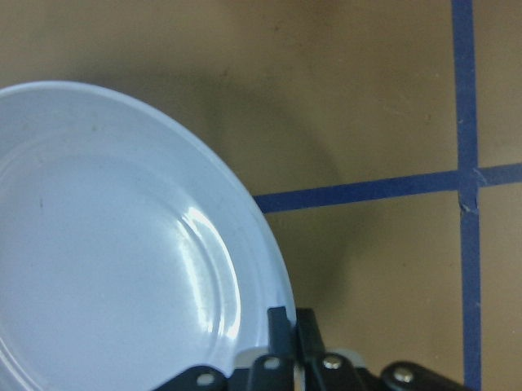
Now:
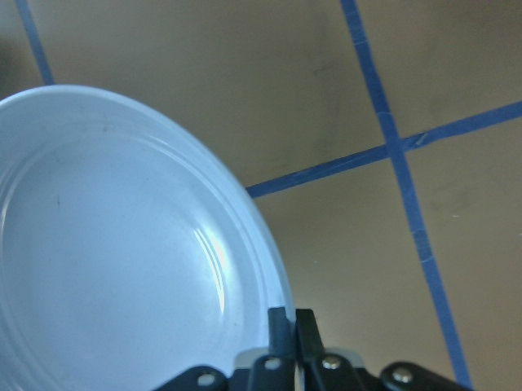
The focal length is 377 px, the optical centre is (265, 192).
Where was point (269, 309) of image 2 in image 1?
moved
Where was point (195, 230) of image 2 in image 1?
moved
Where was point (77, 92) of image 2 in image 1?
moved
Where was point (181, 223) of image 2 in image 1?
moved
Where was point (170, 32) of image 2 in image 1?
out of view
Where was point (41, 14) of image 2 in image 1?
out of view
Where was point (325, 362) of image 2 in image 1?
on the gripper
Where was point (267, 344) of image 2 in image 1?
moved
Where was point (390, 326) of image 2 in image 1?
out of view
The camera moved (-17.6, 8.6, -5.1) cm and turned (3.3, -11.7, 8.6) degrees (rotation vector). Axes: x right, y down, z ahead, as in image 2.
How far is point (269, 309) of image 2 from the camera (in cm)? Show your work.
Match in image 1: it moved, so can't triangulate
Depth ~ 15.7 cm
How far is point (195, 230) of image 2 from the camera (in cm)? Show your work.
Match in image 1: it moved, so can't triangulate
Depth ~ 14.9 cm
